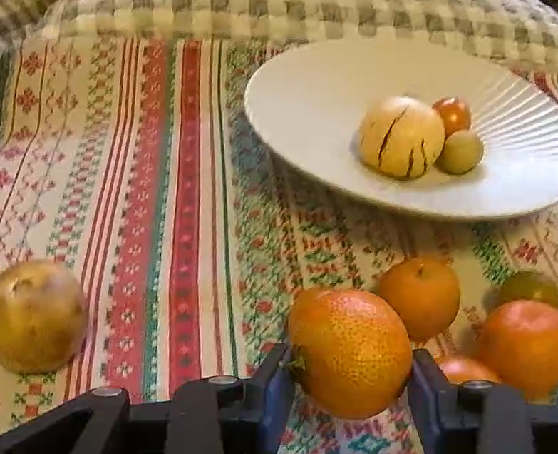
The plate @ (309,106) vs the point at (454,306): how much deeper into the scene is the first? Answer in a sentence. The plate @ (309,106) sits 11.6 cm further back.
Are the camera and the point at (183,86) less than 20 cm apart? no
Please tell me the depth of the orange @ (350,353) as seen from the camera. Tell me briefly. 13.2 cm, roughly.
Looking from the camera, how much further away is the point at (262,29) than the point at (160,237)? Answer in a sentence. The gap is 12.1 cm.
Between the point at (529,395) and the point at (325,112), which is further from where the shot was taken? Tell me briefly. Farther: the point at (325,112)
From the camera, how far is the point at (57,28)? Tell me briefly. Estimated at 37.0 cm.
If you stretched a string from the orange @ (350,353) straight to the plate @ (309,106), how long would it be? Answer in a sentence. It's about 23.5 cm.
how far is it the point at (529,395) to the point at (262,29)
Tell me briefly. Approximately 32.7 cm.
